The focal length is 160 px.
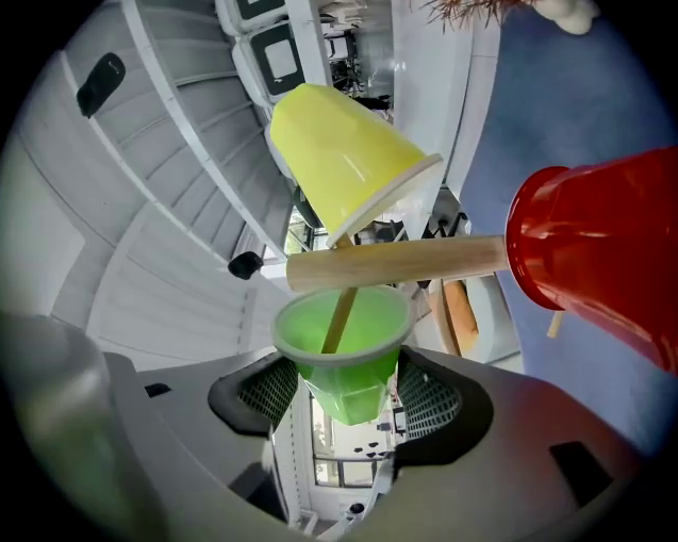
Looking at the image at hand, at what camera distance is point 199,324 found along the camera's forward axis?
60.49 inches

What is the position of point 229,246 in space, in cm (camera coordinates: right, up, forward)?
(-77.4, 17.0, 101.4)

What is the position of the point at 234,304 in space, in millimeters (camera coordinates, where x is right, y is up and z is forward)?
(-1577, -499, 2190)

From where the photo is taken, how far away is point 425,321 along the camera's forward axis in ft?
8.25

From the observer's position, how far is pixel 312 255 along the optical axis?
0.08 m

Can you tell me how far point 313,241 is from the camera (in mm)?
5603

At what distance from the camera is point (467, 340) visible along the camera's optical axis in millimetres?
866

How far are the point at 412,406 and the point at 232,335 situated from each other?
268.2 cm

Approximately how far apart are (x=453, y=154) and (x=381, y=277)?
1.39 meters

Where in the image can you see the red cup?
(605, 264)

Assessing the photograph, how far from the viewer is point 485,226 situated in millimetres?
282

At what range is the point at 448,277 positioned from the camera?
72 millimetres

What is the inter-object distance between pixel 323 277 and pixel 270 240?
80.7 cm

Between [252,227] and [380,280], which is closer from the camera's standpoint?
[380,280]

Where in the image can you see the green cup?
[342,356]

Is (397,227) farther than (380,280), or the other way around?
(397,227)

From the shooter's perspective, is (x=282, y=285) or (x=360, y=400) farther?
(x=282, y=285)

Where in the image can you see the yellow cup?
[344, 158]

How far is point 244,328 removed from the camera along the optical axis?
2.22 meters

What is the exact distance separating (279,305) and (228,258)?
2.65 m
